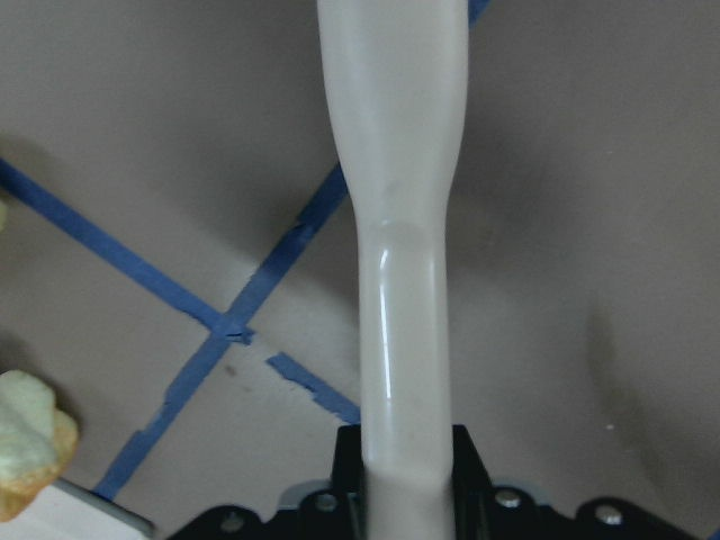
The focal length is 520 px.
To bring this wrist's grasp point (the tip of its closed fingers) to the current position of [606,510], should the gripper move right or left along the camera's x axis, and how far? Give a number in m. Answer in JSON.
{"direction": "right", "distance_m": 0.038}

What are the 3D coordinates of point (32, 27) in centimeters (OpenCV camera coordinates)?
(-12.0, -8.9, 18.9)

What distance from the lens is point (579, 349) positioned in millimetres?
211

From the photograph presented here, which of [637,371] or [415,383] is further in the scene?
[637,371]

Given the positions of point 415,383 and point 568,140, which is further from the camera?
point 568,140

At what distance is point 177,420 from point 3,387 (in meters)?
0.07

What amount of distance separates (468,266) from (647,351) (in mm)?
83

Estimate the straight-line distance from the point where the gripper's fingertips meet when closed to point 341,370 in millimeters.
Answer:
59

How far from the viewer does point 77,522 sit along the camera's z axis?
0.22 metres

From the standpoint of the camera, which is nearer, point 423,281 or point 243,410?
point 423,281

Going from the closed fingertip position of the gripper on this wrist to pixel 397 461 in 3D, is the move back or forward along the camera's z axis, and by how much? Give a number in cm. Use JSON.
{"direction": "back", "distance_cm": 2.6}

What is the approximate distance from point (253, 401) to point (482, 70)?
0.518ft

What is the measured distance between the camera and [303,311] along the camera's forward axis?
0.684ft

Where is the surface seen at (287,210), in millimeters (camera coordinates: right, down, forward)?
(-28, -23, 199)

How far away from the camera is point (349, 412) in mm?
217

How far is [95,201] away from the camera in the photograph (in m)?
0.20

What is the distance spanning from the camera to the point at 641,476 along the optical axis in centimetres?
22.2

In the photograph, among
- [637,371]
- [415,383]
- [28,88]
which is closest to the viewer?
[415,383]

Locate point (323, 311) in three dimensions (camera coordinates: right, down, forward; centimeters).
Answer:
(-1.5, 1.6, 20.8)

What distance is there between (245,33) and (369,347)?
12.5 centimetres

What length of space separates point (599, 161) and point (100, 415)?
0.742 ft

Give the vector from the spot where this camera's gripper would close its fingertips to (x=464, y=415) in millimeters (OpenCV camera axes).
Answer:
(30, 2, 56)

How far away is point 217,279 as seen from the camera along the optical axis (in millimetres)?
206

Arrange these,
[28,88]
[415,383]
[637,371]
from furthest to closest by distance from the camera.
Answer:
[637,371] > [28,88] > [415,383]

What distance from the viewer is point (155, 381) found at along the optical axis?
212 millimetres

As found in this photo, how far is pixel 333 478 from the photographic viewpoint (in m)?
0.13
